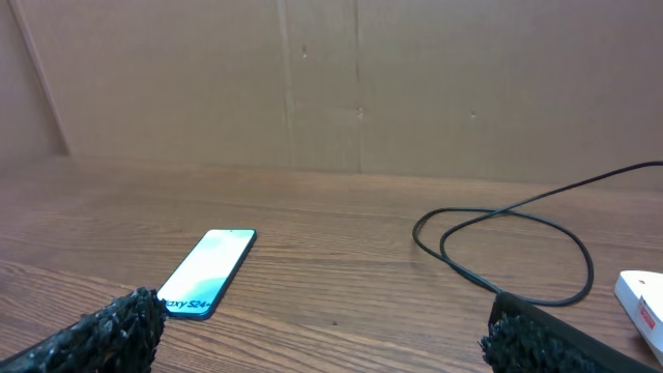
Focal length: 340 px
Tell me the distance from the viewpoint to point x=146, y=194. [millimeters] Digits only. 644
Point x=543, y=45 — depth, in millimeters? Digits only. 484
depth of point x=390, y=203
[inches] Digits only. 21.0
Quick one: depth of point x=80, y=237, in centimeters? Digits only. 51.1
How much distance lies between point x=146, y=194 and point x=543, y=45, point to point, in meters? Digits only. 0.717
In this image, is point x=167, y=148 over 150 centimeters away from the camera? no
